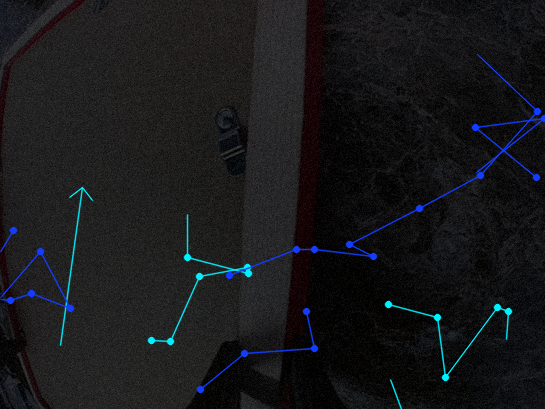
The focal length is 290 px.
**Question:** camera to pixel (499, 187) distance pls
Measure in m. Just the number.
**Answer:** 0.069

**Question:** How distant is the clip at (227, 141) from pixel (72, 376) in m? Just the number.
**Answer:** 0.233

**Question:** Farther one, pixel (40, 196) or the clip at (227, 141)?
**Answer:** pixel (40, 196)

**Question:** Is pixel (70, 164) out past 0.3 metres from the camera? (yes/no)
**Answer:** No

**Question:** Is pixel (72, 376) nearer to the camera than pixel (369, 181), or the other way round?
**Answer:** pixel (369, 181)

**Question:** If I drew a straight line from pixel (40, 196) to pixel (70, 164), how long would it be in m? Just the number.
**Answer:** 0.052

